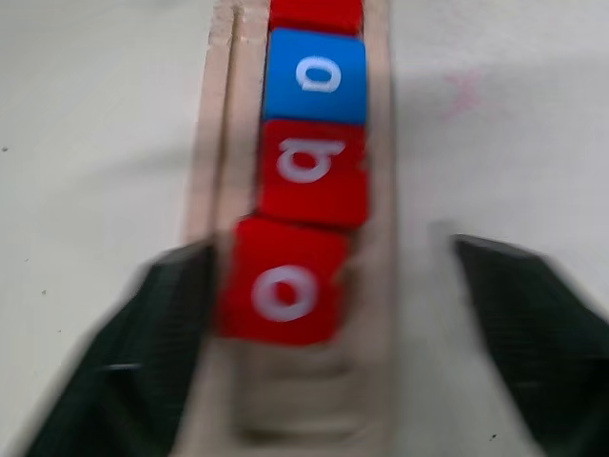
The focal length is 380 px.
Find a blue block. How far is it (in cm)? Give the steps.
Position in the image: (316, 70)
Endpoints: (266, 73), (365, 79)
Size in the image = sqrt((365 - 266)**2 + (79 - 73)**2) = 99 px
True size ~ 3.1 cm
Distance from the camera = focal length * true size / size in the image = 380 * 3.1 / 99 = 11.9 cm
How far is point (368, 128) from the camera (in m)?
0.126
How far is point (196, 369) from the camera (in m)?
0.082
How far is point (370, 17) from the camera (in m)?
0.141
